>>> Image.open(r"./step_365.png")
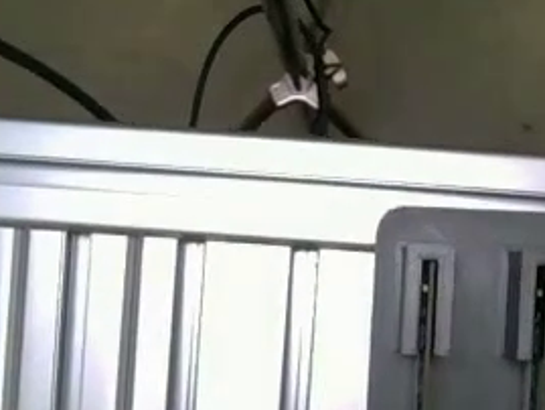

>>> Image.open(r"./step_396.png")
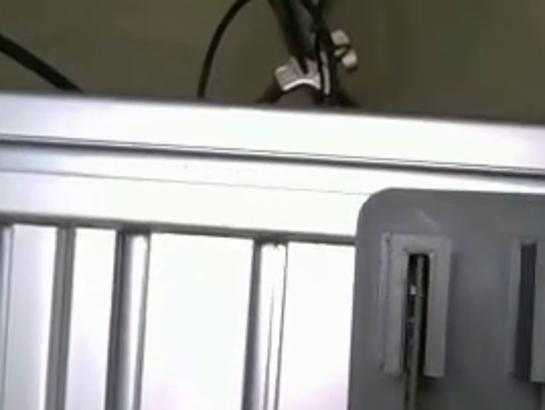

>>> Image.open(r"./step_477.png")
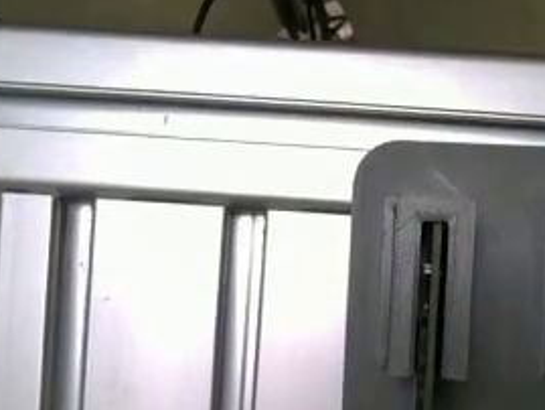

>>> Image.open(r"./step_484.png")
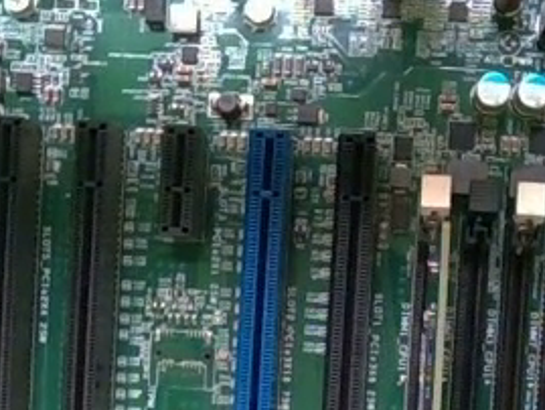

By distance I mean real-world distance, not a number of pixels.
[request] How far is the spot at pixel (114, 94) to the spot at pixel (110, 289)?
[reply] About 2 inches.
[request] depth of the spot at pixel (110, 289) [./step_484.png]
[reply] About 8 inches.
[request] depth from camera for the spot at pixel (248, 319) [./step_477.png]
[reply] About 7 inches.
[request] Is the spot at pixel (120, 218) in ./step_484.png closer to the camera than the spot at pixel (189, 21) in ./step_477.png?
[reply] Yes.
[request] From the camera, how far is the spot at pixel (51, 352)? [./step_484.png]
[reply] About 8 inches.
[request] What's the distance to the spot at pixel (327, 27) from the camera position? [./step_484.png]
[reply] About 8 inches.
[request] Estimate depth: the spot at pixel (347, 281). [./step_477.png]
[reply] About 7 inches.
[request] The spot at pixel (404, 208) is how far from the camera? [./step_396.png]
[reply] About 9 inches.
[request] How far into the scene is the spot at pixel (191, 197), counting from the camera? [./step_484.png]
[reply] About 7 inches.
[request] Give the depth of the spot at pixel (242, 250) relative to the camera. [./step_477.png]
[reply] About 7 inches.
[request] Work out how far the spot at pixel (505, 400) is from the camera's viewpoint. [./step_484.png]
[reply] About 7 inches.
